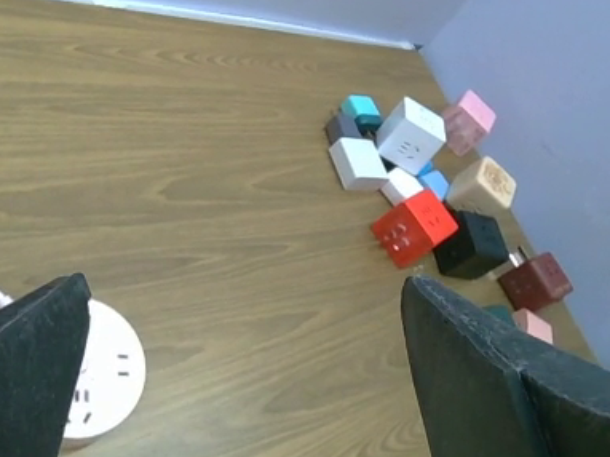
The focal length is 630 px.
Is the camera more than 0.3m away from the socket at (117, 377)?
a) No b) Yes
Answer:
b)
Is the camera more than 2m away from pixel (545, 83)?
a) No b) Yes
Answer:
a)
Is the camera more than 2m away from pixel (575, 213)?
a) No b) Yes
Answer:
a)
